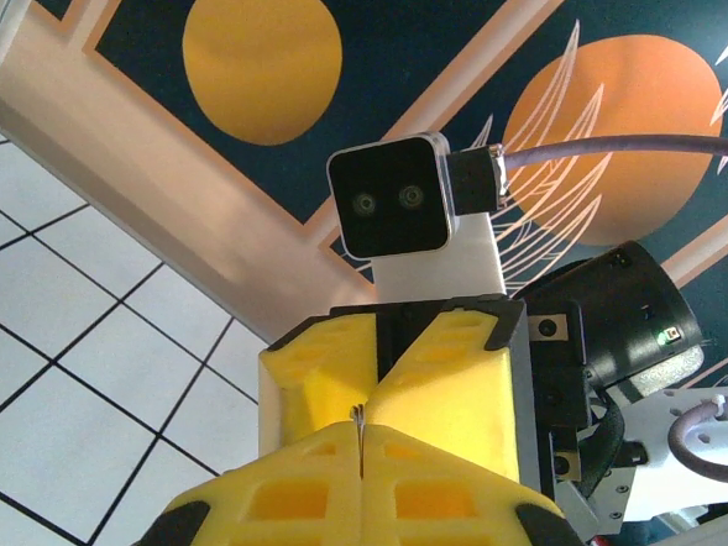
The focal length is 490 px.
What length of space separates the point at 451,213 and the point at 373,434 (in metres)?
0.110

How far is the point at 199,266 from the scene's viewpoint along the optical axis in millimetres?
636

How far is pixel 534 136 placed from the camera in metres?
0.546

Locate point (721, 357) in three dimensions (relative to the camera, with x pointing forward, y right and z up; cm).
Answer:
(64.9, 46.9, -11.1)

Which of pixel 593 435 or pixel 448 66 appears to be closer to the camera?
pixel 593 435

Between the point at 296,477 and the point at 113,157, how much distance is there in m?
0.623

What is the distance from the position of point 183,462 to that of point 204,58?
0.420m

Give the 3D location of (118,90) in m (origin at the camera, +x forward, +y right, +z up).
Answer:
(0.556, -0.286, 0.212)

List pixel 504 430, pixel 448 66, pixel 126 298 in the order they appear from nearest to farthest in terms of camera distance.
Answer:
pixel 504 430 < pixel 126 298 < pixel 448 66

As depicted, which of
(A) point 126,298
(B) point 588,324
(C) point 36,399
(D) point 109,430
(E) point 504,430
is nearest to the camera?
(E) point 504,430

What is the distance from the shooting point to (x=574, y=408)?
0.528 ft

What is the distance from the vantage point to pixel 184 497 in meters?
0.065

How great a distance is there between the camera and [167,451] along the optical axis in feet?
1.279

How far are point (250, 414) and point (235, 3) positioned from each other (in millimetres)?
428

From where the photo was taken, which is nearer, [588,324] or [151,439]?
[588,324]

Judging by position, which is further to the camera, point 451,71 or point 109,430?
point 451,71

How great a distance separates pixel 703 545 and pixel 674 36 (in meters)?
0.459

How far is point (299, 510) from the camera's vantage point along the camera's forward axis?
0.239 feet

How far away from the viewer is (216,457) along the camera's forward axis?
41.8cm

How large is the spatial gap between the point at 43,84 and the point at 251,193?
27.0 centimetres

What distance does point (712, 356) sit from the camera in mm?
647

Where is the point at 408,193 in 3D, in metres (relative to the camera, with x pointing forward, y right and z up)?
(0.179, 0.016, 0.029)

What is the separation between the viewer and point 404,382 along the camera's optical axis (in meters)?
0.102
